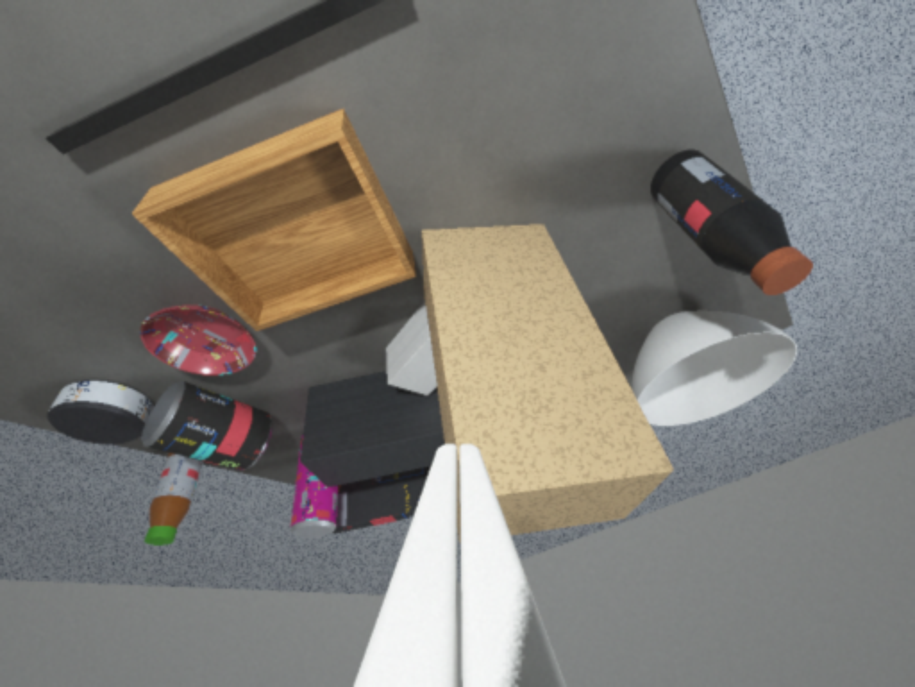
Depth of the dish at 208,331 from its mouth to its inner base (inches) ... 0.6
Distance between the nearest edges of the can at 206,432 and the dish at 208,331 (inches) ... 0.9
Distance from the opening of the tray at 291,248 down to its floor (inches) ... 1.2
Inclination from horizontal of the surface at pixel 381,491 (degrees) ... 90
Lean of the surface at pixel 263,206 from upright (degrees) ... 90
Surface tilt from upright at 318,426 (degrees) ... 0
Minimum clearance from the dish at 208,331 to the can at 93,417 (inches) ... 3.2
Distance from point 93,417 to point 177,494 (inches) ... 5.6
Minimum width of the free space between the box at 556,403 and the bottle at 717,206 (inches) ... 3.9
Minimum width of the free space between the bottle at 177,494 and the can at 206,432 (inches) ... 3.1
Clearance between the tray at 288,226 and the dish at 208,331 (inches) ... 0.8
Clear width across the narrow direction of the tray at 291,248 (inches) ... 4.6
